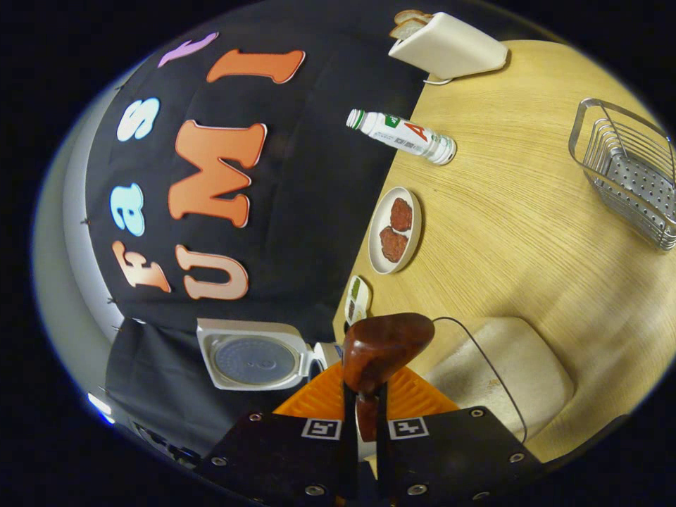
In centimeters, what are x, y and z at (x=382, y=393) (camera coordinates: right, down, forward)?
(1.9, 7.8, 8.9)

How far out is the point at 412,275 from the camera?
1.373 ft

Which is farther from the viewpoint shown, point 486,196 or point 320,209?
point 320,209

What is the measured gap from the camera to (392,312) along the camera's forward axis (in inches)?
18.71

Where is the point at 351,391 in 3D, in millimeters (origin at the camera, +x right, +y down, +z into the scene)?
(5, 79, 94)

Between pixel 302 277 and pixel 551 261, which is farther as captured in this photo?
pixel 302 277

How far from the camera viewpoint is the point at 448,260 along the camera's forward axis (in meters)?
0.325

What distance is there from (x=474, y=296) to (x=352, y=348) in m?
0.248

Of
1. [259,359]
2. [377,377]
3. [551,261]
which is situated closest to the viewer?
[377,377]

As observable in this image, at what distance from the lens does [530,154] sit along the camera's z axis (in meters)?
0.172

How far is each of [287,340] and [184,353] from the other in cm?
84.4

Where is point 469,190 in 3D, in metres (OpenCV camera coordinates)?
(0.198, -0.112, 0.291)

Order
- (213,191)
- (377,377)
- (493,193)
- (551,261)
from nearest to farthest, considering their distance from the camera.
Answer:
1. (377,377)
2. (551,261)
3. (493,193)
4. (213,191)

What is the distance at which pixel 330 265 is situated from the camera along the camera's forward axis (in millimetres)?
816

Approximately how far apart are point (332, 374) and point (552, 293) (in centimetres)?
21.8

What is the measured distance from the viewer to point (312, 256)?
30.82 inches

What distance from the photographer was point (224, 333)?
1.133 ft

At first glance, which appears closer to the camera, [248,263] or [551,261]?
[551,261]

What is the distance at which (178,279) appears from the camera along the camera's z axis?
71.6cm

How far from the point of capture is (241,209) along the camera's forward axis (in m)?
0.649

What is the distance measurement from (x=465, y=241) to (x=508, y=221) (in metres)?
0.083

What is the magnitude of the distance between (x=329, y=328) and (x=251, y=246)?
0.529m

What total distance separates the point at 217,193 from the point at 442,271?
653mm
